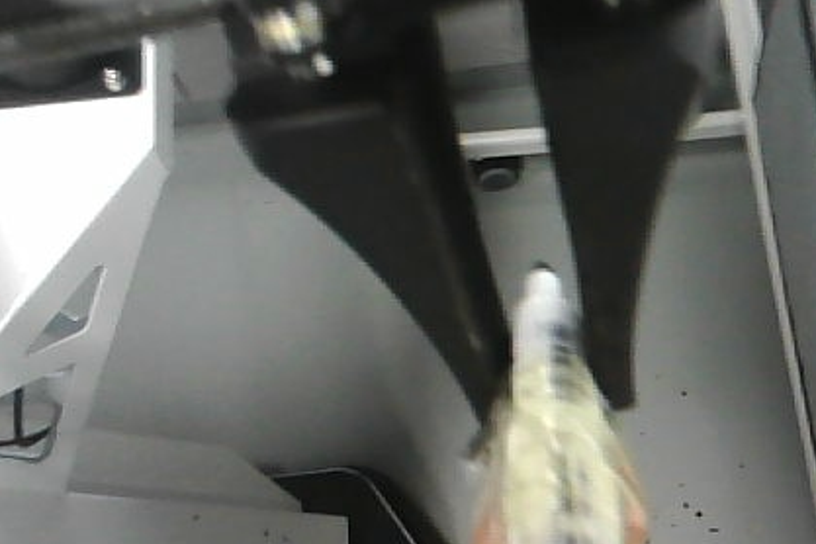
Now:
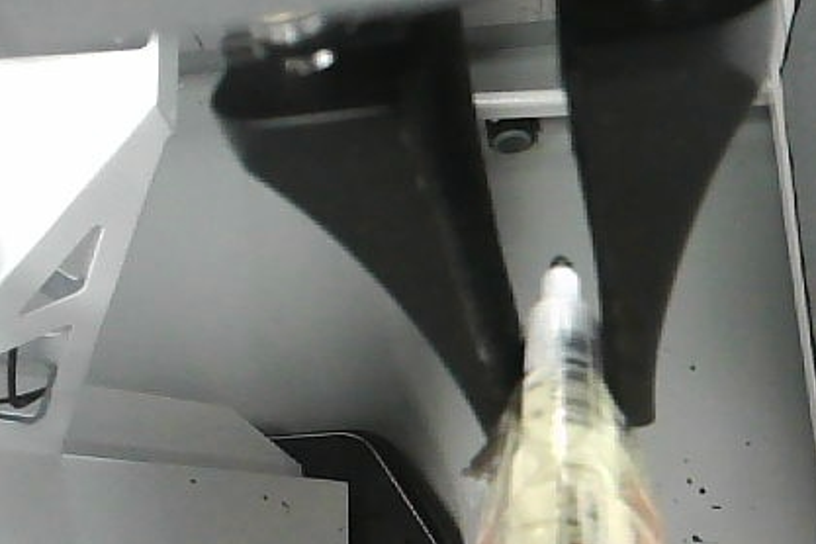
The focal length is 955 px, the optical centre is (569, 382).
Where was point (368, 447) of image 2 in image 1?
[366, 481]
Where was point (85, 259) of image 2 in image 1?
[87, 299]
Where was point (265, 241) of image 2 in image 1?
[258, 285]
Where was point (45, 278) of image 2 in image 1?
[49, 319]
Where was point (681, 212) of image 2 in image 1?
[641, 196]
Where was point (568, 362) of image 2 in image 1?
[553, 349]
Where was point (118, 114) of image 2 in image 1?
[118, 158]
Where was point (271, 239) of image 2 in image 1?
[264, 283]
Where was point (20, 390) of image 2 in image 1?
[26, 431]
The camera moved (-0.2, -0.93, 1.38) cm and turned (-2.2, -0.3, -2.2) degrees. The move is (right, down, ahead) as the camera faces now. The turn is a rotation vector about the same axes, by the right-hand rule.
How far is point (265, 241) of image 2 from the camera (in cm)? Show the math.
Same point in image 1: (258, 285)
Lens distortion: small
Corrected for the turn = (258, 285) rotated by (2.2, 0.3, 2.2) degrees = (267, 236)
Shift in y = 236 − 241 = -5 px, too small to triangulate
Depth by eye ≈ 115.0 cm
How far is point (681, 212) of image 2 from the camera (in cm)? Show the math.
Same point in image 1: (641, 196)
Lens distortion: small
Corrected for the turn = (641, 196) rotated by (2.2, 0.3, 2.2) degrees = (655, 161)
Shift in y = 161 − 212 = -51 px
Pixels from centre = 161 − 382 = -221 px
Depth = (focal length × move down − pixels from centre × move ahead) ÷ shift = (955 × (-0.93) − (-221) × 1.38) ÷ (-51) = (-888.15 − (-304.98)) ÷ (-51) = -583.17 ÷ (-51) = 11.4 cm
